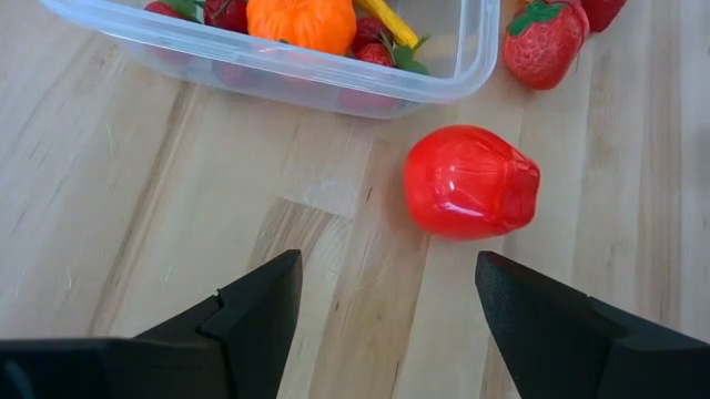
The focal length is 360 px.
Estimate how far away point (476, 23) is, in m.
0.147
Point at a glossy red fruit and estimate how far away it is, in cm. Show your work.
Location: (472, 178)
Edges: (404, 182), (539, 182)
Size in pixels = 539 - 404 = 135 px
Physical size: about 5.9 cm
Depth = focal length * physical size / size in pixels = 360 * 5.9 / 135 = 15.7 cm
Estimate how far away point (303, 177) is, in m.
0.188
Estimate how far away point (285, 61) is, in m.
0.126
